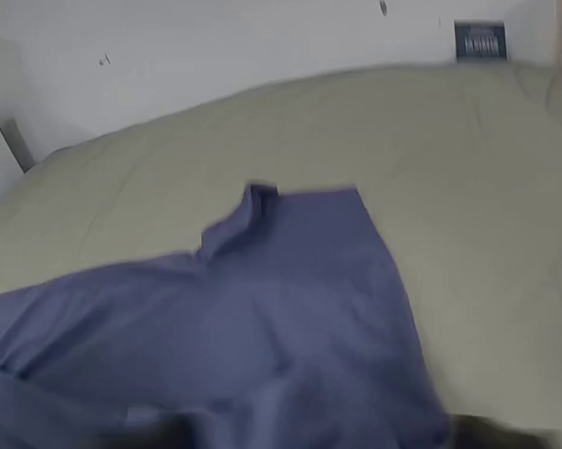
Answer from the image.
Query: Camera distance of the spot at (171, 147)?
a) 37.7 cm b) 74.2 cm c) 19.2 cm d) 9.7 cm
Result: b
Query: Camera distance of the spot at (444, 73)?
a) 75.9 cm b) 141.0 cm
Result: a
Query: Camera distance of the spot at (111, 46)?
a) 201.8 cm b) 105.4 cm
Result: b
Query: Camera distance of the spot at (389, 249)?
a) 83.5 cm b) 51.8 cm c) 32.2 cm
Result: c
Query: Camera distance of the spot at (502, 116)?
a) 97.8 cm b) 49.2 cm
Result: b
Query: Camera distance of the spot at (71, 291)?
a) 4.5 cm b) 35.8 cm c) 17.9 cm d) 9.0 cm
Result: b
